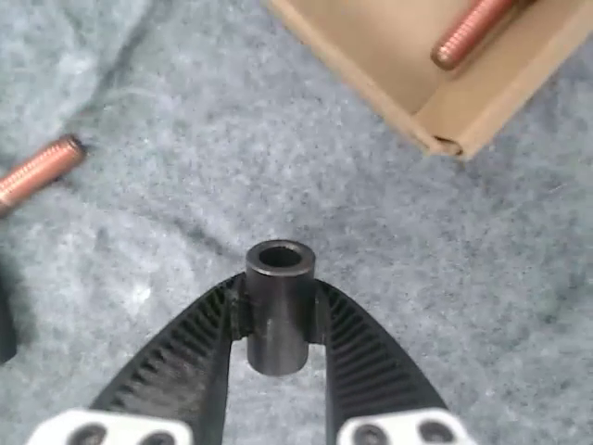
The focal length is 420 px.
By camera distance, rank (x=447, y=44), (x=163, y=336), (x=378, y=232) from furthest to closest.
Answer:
(x=378, y=232) > (x=447, y=44) > (x=163, y=336)

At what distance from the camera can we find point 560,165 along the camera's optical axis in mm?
144

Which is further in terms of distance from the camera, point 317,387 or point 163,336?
point 317,387

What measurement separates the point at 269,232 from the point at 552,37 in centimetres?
9.7

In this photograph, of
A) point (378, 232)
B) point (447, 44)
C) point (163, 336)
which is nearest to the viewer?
point (163, 336)

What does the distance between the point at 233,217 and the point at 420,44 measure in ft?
0.273

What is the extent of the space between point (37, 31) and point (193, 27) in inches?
1.95

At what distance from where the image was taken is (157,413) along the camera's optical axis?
0.077 metres

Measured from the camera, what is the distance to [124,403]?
0.078 metres

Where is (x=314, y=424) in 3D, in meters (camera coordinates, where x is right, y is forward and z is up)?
(0.003, 0.159, -0.076)

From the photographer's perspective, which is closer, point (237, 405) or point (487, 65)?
point (487, 65)

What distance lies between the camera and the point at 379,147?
5.58 inches

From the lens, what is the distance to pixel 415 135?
10.4 cm

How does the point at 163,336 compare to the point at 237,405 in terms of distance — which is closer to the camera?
the point at 163,336

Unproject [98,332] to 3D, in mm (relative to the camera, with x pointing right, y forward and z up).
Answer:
(-74, 150, -39)

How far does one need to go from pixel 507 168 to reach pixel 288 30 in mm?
86

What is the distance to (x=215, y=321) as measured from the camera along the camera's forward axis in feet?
0.347

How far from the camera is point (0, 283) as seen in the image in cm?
14.3

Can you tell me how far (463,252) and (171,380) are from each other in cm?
10.7

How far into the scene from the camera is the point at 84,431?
70 mm

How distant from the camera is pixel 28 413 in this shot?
0.155 meters

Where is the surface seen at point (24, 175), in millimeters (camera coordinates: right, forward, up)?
(-89, 133, 15)

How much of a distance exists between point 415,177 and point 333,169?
0.094ft
